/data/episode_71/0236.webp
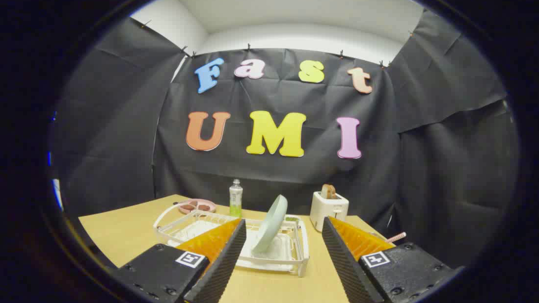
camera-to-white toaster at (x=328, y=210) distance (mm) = 546
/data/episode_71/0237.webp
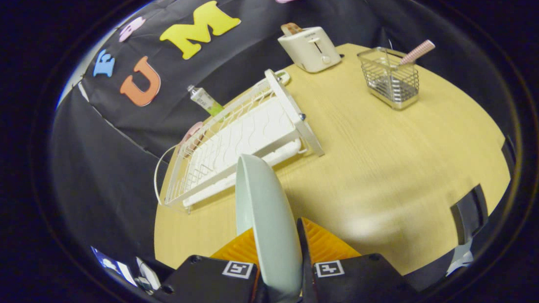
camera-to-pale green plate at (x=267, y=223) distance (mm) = 89
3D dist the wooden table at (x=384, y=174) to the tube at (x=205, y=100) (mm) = 593
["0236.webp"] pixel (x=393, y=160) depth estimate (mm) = 816
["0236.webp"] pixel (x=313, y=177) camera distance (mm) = 875
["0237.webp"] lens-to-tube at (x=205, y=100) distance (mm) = 529
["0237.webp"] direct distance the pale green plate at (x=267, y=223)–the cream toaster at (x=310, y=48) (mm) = 477
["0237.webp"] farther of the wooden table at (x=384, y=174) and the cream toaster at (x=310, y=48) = cream toaster
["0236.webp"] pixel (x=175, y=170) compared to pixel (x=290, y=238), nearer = pixel (x=290, y=238)
